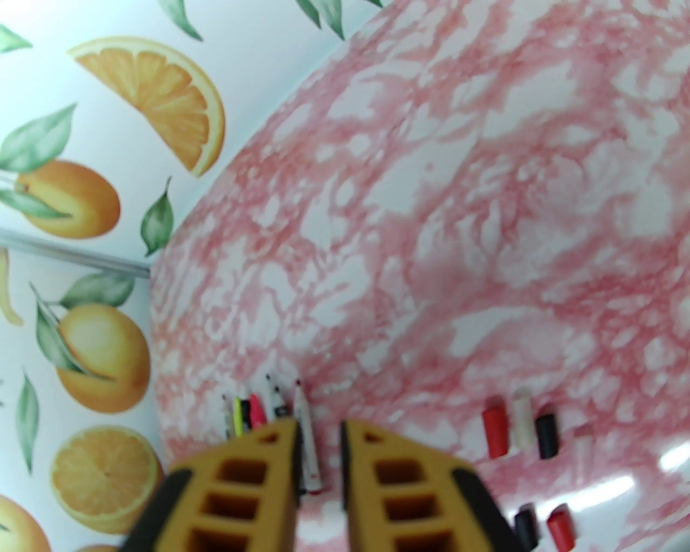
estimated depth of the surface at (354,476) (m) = 0.061
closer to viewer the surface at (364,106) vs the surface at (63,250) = surface at (364,106)
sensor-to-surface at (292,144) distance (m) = 0.474
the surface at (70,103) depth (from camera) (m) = 0.425
